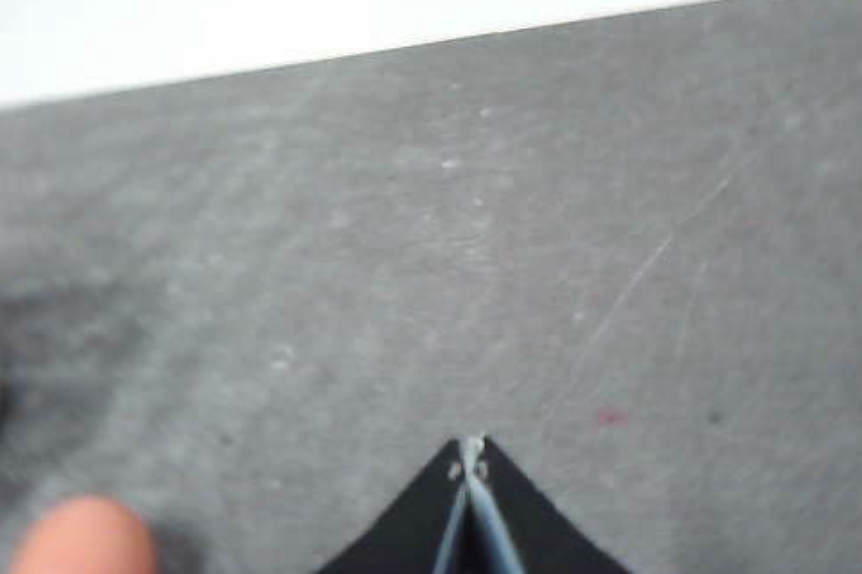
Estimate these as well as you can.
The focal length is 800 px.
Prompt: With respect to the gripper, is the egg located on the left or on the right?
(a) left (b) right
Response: (a) left

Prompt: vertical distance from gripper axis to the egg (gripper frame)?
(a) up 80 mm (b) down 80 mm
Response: (b) down 80 mm

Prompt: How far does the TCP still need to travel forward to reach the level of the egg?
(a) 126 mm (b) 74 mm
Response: (b) 74 mm

